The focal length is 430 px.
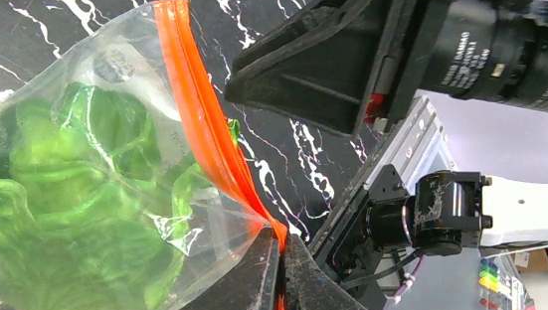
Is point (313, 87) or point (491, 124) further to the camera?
point (491, 124)

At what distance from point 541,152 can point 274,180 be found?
0.480 m

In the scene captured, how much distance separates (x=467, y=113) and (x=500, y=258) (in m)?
0.300

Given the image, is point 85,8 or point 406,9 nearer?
point 406,9

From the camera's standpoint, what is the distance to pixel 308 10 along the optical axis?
0.835 ft

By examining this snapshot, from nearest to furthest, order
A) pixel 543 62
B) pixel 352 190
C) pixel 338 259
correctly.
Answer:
1. pixel 543 62
2. pixel 338 259
3. pixel 352 190

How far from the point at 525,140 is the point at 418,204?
32.5 cm

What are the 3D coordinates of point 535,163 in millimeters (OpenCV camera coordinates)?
(428, 14, 686)

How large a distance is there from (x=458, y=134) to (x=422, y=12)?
58.6cm

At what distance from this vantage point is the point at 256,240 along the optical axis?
130mm

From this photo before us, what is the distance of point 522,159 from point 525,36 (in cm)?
55.7

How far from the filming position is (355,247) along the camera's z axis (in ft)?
1.668

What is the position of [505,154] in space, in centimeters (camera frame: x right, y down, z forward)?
(38.7, -0.1, 70.4)

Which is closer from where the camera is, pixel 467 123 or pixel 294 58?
pixel 294 58

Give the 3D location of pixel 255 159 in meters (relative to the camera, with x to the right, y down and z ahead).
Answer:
(-0.019, 0.005, 0.442)

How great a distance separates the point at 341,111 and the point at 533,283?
3085 mm

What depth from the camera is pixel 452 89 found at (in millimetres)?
239

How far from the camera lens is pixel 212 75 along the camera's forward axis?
16.96 inches

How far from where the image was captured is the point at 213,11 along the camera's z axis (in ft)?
1.475

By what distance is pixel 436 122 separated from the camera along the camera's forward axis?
2.399ft

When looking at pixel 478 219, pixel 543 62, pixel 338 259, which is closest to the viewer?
pixel 543 62

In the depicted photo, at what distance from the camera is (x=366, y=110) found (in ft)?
0.803

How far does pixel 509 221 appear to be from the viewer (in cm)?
41.7
